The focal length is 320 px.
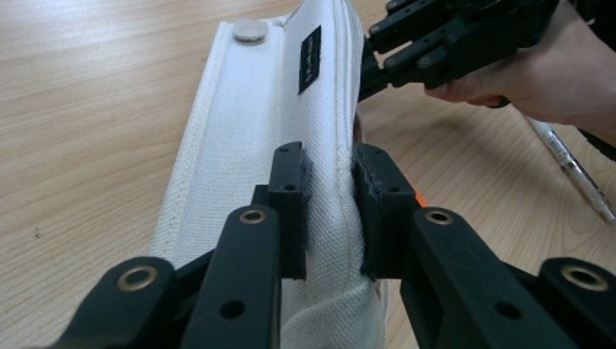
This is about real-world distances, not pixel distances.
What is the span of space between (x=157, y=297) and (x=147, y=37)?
0.831 feet

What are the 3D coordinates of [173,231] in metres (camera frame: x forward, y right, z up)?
(0.162, -0.069, -0.030)

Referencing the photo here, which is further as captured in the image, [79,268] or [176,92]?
[176,92]

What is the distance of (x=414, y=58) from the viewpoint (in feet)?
0.612

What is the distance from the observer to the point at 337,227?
0.093 m

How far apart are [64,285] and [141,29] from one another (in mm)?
201

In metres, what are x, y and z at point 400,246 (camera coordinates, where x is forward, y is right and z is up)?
(0.085, 0.025, -0.020)

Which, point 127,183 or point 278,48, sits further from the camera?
point 278,48

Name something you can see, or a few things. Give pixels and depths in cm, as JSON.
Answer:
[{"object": "small black label", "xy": [310, 48], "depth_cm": 17.5}, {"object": "metal snap", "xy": [252, 29], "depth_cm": 24.9}]

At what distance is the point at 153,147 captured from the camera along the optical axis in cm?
19.2

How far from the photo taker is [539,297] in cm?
6.2

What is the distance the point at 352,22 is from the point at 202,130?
111 millimetres

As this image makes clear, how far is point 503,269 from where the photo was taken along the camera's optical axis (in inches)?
2.31

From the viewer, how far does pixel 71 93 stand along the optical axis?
199mm

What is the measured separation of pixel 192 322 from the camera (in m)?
0.049

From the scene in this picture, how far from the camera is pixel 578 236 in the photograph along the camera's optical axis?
244 mm

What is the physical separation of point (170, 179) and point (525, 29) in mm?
212

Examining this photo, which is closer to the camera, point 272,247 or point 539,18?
point 272,247
